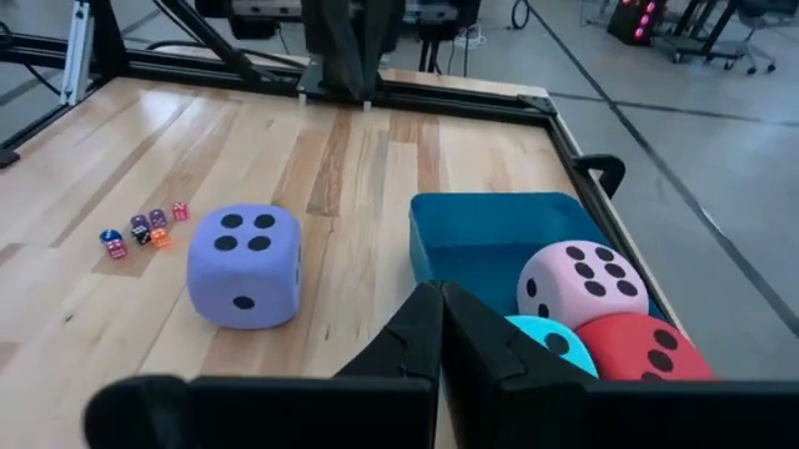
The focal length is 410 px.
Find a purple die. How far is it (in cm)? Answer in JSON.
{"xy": [244, 265], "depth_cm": 30.1}
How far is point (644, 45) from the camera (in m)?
4.109
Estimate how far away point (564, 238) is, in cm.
45.1
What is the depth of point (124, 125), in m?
0.556
